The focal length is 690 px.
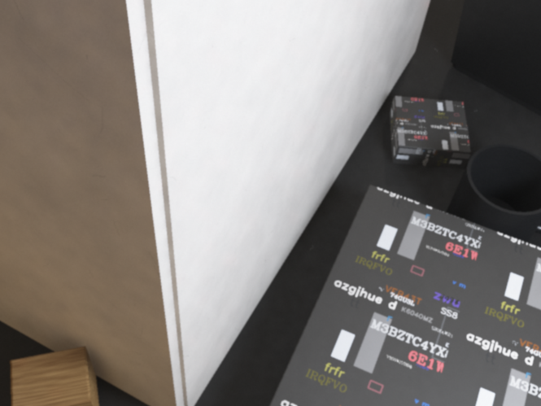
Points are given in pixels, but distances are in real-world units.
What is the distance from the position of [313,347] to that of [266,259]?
0.081 metres

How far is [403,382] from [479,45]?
40.4cm

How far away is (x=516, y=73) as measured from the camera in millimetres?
745

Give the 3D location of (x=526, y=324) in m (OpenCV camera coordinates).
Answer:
(0.205, 0.097, 0.553)

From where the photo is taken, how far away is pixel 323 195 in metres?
0.676

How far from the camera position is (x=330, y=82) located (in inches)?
20.06

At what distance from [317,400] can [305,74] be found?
0.770 ft

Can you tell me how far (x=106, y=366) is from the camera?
530mm

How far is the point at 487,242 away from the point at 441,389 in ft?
0.480

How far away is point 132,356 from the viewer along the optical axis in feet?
1.583

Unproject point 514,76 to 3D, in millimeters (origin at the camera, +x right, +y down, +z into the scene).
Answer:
(264, -137, 749)

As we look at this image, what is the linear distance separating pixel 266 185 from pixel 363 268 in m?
0.149

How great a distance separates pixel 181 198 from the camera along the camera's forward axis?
1.098 ft

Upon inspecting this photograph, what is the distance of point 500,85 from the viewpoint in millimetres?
776

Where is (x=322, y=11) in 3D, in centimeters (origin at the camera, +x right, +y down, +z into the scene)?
(3.1, -11.5, 41.6)

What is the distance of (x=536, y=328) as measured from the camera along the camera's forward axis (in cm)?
55.1

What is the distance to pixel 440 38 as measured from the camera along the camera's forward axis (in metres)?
0.841

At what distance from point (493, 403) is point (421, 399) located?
0.177 ft
